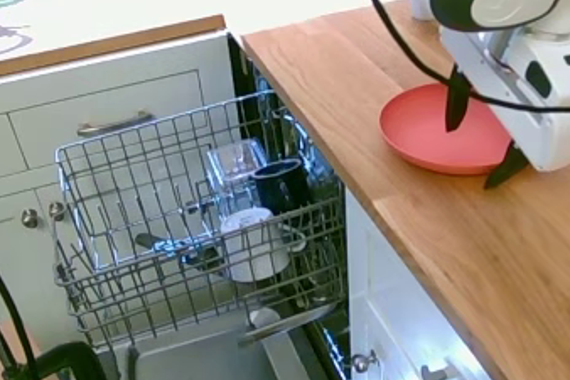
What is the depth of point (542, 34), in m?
0.541
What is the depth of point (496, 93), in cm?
63.3
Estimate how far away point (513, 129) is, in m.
0.621
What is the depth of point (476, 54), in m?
0.650
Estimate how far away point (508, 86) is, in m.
0.614
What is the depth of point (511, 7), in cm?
48.0
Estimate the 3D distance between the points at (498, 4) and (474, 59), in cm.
18.4
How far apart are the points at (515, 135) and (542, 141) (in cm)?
4.0
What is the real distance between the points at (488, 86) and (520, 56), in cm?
8.9
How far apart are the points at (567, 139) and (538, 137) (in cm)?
2.9
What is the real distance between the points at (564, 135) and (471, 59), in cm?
13.9
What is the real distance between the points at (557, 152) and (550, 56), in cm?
8.7
